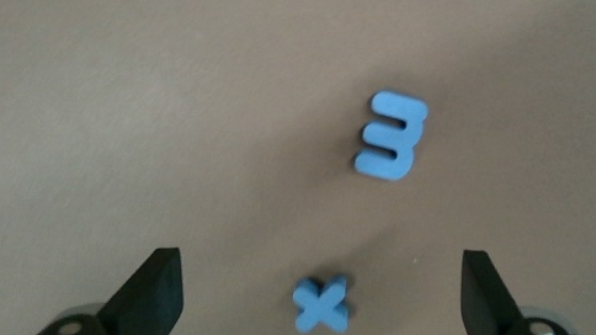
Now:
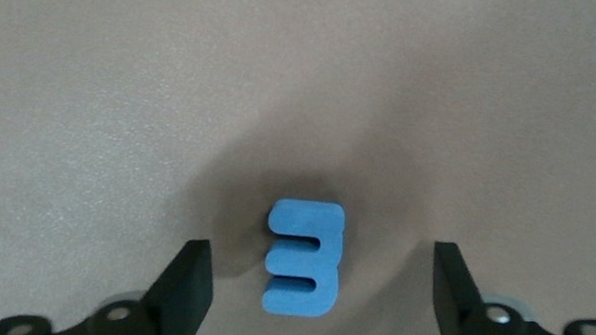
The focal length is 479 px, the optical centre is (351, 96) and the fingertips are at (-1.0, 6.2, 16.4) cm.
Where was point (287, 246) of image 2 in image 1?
[381, 124]
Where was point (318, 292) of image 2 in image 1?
[397, 161]
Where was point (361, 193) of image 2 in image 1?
[440, 97]
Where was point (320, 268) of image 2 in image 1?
[402, 143]
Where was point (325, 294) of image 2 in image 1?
[403, 164]
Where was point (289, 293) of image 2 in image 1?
[376, 159]
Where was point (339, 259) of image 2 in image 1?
[417, 140]
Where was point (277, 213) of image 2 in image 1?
[378, 98]
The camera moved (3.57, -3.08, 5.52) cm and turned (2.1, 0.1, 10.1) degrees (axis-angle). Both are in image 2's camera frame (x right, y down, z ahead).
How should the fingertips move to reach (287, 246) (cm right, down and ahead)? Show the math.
Same point in image 1: (381, 124)
Lens distortion: small
Without the rotation = (381, 124) rotated by (-2.1, -0.1, -10.1) degrees = (386, 136)
Disparity in y = 136 - 246 = -110 px
Pixels from centre = 136 - 96 = 40 px
Depth = (focal length * move down - pixels from centre * move ahead) / disparity = (479 * (-3.08) - 40 * 5.52) / (-110) = (-1475.32 - 220.8) / (-110) = -1696.12 / (-110) = 15.4 cm
Right of the camera = (x - centre x) * depth / focal length = (287 - 351) * 15.4 / 479 = -2.1 cm
Down from the camera = (y - centre y) * depth / focal length = (246 - 96) * 15.4 / 479 = 4.8 cm
Offset = (right, down, depth) - fingertips = (-2.1, 4.8, 15.4) - (-1.0, 6.2, 16.4) = (-1.1, -1.4, -1.0) cm
Would closing now pinch that exact spot? maybe
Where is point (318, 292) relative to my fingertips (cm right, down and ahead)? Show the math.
Same point in image 1: (397, 161)
Lens distortion: small
Without the rotation = (397, 161) rotated by (-2.1, -0.1, -10.1) degrees = (409, 170)
Disparity in y = 170 - 292 = -122 px
Pixels from centre = 170 - 96 = 74 px
Depth = (focal length * move down - pixels from centre * move ahead) / disparity = (479 * (-3.08) - 74 * 5.52) / (-122) = (-1475.32 - 408.48) / (-122) = -1883.8 / (-122) = 15.4 cm
Right of the camera = (x - centre x) * depth / focal length = (318 - 351) * 15.4 / 479 = -1.1 cm
Down from the camera = (y - centre y) * depth / focal length = (292 - 96) * 15.4 / 479 = 6.3 cm
Offset = (right, down, depth) - fingertips = (-1.1, 6.3, 15.4) - (-1.0, 6.2, 16.4) = (-0.1, 0.1, -1.0) cm
Would closing now pinch that exact spot? yes
